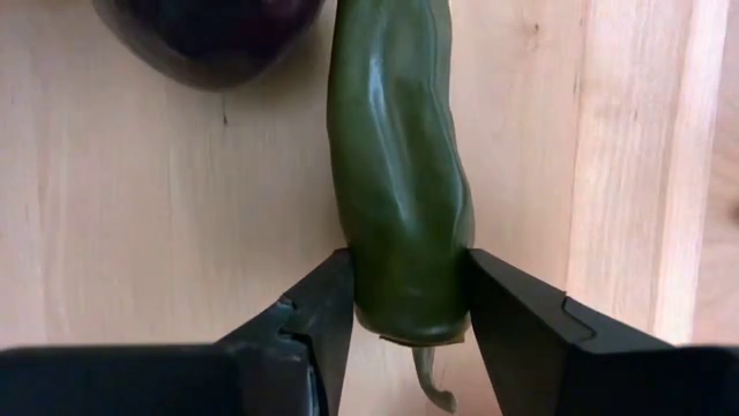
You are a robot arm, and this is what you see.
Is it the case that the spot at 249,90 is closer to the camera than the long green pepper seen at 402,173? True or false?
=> false
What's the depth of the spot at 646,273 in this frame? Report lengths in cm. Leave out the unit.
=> 12.6
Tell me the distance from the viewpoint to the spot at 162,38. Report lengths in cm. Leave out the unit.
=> 8.3
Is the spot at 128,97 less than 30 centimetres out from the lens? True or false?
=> true
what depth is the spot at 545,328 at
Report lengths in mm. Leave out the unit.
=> 63
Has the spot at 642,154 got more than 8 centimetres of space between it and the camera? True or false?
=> true
